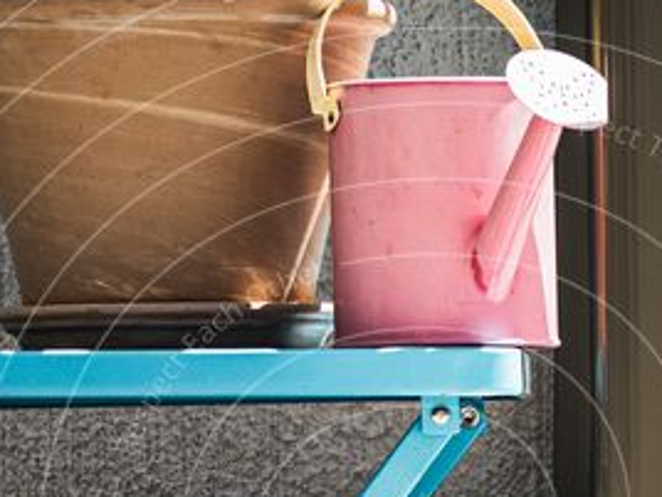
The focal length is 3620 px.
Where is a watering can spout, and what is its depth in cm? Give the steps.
Pixel: (534, 157)
Edges: (485, 293), (569, 58)
Size in pixels = sqrt((569 - 485)**2 + (293 - 58)**2) = 250 px
Physical size ~ 14.9 cm
Distance = focal length * physical size / size in pixels = 3620 * 14.9 / 250 = 215.8 cm
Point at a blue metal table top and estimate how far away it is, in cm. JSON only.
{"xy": [139, 377], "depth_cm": 220.6}
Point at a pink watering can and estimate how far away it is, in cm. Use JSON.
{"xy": [450, 184], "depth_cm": 216.0}
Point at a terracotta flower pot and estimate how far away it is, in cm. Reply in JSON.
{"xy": [159, 139], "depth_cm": 221.1}
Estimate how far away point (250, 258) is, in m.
2.250
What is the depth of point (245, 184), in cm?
223.1
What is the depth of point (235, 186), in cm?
222.8
